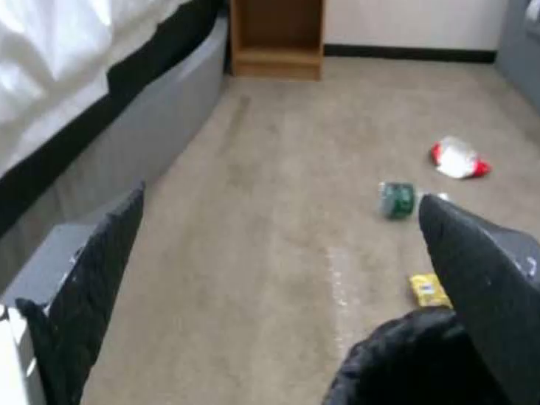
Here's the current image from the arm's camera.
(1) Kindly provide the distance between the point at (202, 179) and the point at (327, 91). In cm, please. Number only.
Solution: 72.0
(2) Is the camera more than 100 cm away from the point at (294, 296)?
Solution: No.
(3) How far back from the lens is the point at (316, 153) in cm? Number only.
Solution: 113.0
